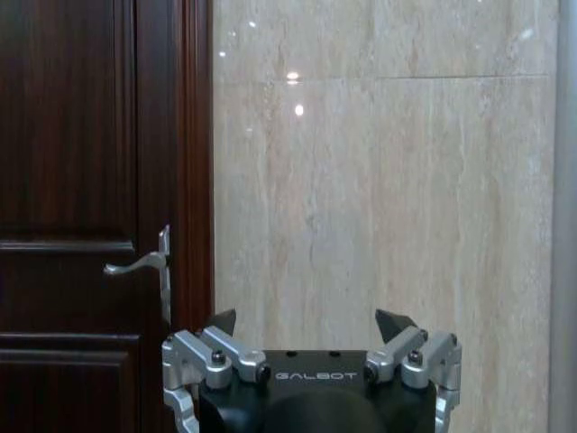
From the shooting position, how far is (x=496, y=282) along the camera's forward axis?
42.4cm

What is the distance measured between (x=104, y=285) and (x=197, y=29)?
1.337ft

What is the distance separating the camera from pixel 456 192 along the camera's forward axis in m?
0.42

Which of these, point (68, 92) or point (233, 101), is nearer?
point (233, 101)

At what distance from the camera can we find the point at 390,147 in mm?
429

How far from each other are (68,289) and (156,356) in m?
0.20

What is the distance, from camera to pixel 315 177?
1.435 feet

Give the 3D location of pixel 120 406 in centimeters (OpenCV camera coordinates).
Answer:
(-33.9, 27.6, 57.6)

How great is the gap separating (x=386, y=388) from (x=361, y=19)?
0.41m

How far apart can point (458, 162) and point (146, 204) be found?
0.54 meters

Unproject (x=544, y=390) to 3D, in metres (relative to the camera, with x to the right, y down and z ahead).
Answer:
(0.368, 0.184, 0.423)

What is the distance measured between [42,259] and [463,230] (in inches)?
30.02

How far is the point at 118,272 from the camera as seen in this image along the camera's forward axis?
20.25 inches

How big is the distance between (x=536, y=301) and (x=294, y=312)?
35.2 cm

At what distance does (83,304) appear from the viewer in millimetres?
574

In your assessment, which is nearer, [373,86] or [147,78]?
[373,86]

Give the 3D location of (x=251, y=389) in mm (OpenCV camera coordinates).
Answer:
(-16, 52, 120)

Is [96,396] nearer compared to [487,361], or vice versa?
[487,361]

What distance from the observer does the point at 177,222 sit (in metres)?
0.44

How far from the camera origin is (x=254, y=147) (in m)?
0.44

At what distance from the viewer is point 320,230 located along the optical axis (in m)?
0.44
